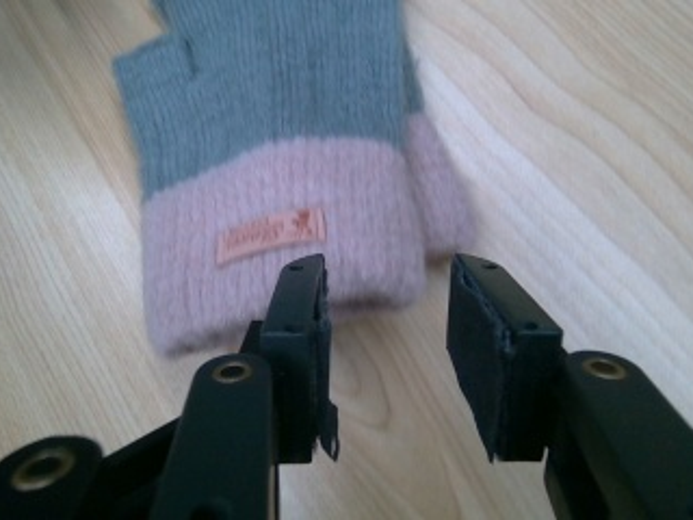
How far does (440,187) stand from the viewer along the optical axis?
166 millimetres

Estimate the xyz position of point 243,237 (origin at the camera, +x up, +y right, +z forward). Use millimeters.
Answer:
(7, -31, 144)

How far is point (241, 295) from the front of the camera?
13.0 centimetres

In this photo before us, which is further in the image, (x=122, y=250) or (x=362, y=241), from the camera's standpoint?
(x=122, y=250)

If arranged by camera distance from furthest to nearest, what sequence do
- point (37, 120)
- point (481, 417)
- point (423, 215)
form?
point (37, 120) > point (423, 215) > point (481, 417)

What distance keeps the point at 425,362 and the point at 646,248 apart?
8.4 centimetres

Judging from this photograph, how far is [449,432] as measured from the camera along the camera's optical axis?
148mm

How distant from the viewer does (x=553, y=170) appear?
0.166 m

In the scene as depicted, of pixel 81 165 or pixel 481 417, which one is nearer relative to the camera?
pixel 481 417

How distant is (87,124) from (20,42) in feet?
0.177

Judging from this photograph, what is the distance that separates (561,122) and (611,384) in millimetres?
132

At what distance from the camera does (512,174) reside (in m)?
0.167

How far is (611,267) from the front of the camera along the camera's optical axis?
157 mm

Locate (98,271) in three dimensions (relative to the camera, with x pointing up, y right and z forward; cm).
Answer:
(-0.4, -8.9, 16.9)

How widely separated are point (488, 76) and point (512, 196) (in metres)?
0.048

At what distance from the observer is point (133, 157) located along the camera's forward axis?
17.9 cm

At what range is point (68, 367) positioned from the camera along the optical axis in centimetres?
16.2
